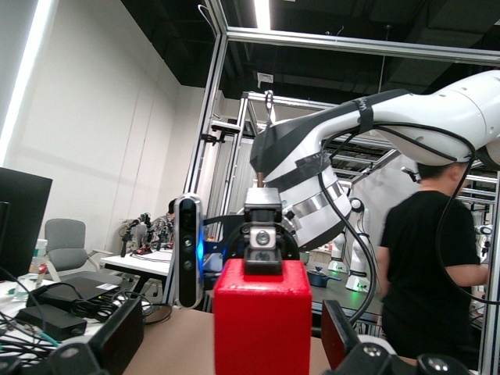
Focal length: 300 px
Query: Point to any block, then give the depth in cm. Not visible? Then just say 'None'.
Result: (262, 320), 14.9cm
